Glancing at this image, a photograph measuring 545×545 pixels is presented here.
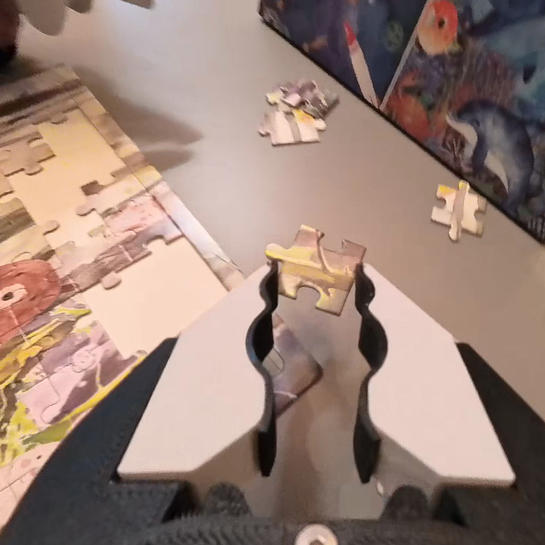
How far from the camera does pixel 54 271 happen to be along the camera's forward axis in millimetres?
218

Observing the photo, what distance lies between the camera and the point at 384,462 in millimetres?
67

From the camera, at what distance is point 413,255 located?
0.709 ft

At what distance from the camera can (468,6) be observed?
0.207 m

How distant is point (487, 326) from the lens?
19.1cm

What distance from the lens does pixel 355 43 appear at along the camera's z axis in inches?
10.69

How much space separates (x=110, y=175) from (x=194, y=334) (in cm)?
19.1

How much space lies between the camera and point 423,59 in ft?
0.778

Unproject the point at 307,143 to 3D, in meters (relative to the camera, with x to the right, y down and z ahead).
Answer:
(0.028, -0.091, 0.265)

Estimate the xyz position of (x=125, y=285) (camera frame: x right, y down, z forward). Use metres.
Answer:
(-0.079, 0.008, 0.213)

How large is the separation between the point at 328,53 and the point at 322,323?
0.727ft

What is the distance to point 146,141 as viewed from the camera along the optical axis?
267 millimetres

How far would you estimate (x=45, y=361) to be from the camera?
19.2 cm

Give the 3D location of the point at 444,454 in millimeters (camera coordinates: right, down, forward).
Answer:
(32, 33, 60)

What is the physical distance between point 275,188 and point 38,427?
180 millimetres
